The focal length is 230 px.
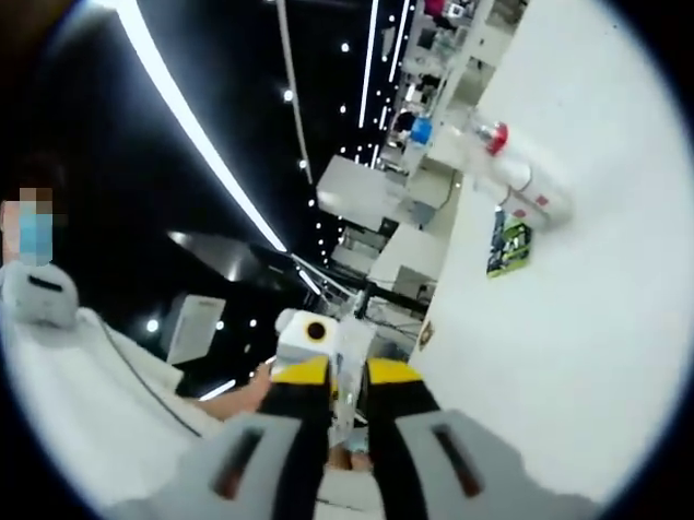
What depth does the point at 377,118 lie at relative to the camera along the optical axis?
464.8 cm

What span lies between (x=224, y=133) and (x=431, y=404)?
111.49 inches

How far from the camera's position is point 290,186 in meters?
3.92

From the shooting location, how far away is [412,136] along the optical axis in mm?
2638

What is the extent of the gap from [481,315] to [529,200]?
0.20m

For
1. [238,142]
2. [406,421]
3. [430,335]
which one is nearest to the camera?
[406,421]

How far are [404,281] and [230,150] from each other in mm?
2481

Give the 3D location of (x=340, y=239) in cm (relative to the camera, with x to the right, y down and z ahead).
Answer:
(-16.3, -50.2, 567.2)

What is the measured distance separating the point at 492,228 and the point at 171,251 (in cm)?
272.9

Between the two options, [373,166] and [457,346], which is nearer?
[457,346]

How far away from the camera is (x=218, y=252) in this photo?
2.350ft

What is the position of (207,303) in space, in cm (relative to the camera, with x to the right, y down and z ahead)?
(-174.4, 54.4, 244.2)

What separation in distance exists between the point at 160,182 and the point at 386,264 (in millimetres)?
2308

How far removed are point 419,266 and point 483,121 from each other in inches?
75.98

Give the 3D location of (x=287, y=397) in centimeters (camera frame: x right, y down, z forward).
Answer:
(-2.2, 5.2, 7.4)

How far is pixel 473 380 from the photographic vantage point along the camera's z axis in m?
0.25

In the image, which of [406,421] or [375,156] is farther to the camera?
[375,156]

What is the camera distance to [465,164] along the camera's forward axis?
0.789 ft

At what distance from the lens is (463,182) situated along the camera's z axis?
0.66 metres

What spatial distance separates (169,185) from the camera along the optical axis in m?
1.65

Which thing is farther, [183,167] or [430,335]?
[183,167]

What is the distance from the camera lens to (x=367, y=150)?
4.99 meters

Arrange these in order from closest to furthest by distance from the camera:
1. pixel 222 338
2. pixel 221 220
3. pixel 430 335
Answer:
pixel 430 335, pixel 221 220, pixel 222 338
